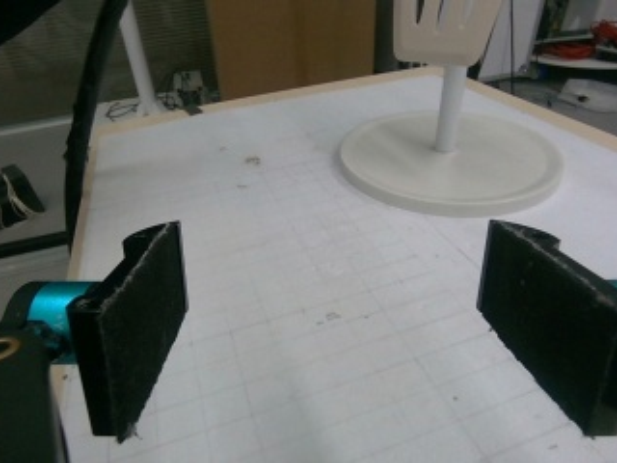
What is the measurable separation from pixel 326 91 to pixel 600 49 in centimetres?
259.0

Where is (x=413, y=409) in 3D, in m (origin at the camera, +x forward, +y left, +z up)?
(0.212, -0.052, -0.089)

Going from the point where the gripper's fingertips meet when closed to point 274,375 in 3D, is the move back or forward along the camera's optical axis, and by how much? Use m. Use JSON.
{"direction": "forward", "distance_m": 0.119}

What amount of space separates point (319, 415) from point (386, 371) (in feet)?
0.148

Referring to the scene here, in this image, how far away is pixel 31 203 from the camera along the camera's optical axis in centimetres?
163.3

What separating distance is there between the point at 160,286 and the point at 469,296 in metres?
0.231

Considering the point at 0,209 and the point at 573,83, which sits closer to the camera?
the point at 0,209

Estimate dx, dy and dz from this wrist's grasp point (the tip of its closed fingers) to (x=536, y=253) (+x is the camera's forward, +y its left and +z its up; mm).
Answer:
(-29, -41, 2)

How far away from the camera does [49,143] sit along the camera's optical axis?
2315 mm

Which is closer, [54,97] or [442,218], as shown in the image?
[442,218]

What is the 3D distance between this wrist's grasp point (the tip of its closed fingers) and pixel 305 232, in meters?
0.226

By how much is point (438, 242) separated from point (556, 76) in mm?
2857

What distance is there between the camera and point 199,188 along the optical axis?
1.344 feet

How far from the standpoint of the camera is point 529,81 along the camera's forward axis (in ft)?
8.636

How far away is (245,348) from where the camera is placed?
0.812 ft

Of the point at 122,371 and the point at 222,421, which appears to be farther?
the point at 222,421

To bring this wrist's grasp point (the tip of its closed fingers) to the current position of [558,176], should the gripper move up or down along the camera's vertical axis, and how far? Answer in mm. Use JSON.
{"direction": "up", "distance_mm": 54}

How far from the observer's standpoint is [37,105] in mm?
2468

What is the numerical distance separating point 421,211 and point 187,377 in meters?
0.224

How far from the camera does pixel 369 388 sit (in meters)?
0.222

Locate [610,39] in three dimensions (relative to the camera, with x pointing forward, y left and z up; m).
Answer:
(2.485, -1.737, 1.108)

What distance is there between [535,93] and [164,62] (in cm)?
210.5

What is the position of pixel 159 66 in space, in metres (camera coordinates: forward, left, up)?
(2.226, 0.811, 0.894)

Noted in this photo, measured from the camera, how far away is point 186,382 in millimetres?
230

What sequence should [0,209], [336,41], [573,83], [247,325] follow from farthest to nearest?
[573,83] > [336,41] > [0,209] > [247,325]

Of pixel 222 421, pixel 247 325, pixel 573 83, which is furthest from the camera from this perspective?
pixel 573 83

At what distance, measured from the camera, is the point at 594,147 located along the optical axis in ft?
1.426
